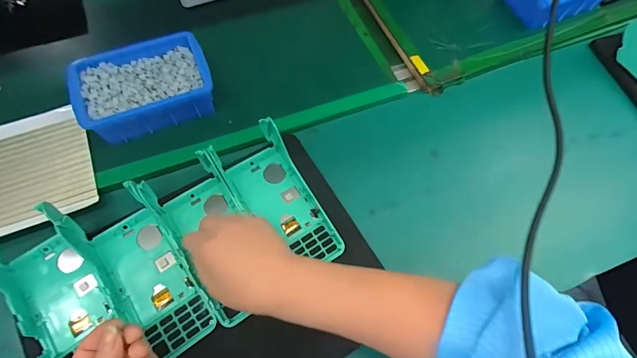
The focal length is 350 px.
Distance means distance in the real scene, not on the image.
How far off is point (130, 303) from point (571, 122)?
0.591m

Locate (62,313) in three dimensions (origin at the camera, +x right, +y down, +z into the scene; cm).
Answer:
(-26.6, 13.9, 36.1)

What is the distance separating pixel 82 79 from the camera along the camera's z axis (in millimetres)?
403

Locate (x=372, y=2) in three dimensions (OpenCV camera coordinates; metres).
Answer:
(0.084, -0.275, 0.544)

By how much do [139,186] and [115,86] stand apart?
5.57 inches

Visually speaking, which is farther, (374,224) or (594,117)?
(594,117)

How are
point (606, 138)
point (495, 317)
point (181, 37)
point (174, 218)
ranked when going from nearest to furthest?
point (495, 317)
point (174, 218)
point (181, 37)
point (606, 138)

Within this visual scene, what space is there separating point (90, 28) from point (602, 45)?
2.508ft

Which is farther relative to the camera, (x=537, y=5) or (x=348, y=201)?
(x=537, y=5)

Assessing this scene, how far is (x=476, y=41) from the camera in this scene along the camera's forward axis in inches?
19.99

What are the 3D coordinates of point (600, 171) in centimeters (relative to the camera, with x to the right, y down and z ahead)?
(37.2, -1.0, 45.9)

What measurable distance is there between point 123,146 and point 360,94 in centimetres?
30.2

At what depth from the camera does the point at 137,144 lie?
432 mm

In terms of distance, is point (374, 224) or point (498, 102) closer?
point (374, 224)

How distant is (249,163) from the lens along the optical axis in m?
0.420

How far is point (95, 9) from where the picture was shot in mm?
519

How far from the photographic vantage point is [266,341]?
34.4 centimetres

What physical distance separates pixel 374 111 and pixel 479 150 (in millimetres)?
154

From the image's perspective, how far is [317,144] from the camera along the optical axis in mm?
445

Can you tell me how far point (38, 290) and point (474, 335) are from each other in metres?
0.417

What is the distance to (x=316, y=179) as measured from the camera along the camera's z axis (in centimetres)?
41.6

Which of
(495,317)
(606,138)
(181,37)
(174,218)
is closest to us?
(495,317)

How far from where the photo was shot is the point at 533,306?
234 millimetres
